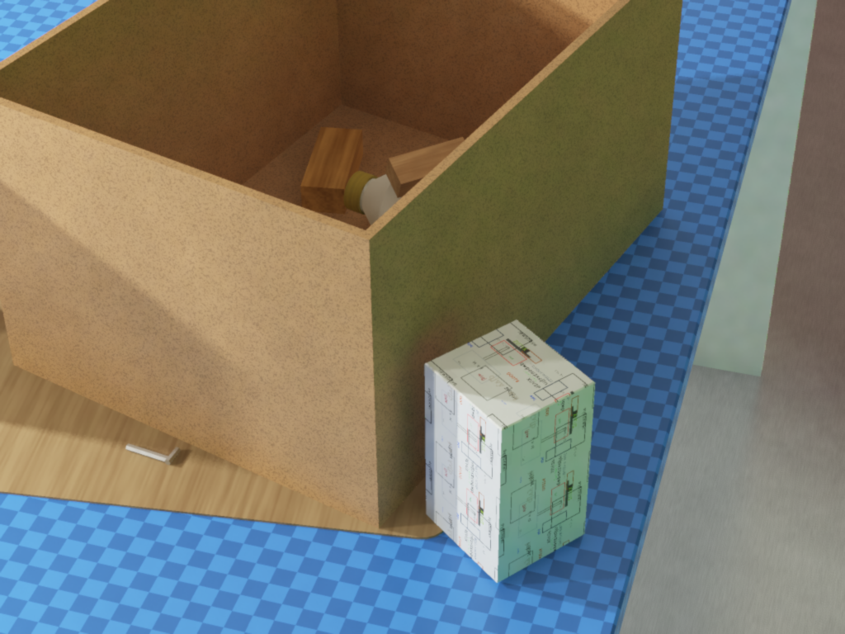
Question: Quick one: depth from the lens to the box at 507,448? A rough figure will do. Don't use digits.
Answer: Ninety-seven centimetres

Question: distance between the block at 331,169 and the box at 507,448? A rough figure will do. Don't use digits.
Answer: Forty-three centimetres

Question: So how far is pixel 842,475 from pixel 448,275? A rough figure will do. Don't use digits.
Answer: One hundred twenty-four centimetres

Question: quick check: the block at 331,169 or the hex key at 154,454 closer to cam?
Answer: The hex key

